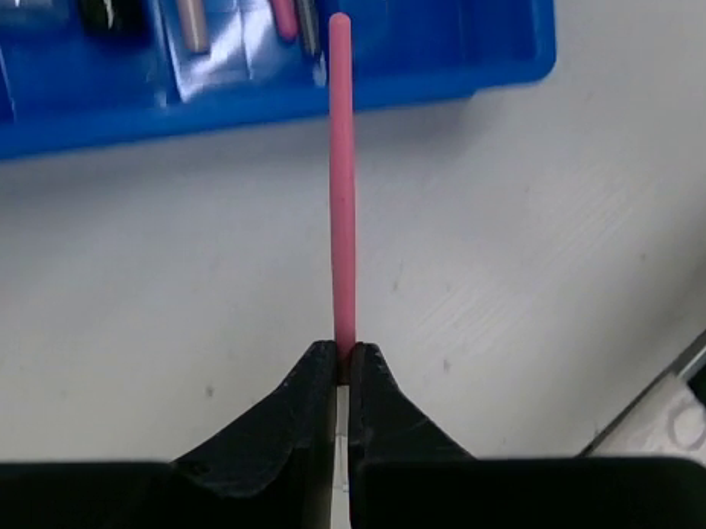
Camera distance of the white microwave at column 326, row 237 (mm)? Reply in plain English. I don't see the white microwave anywhere in the frame.
Give a pixel on a blue tray, and its distance along the optical axis in mm. column 514, row 58, 288 millimeters
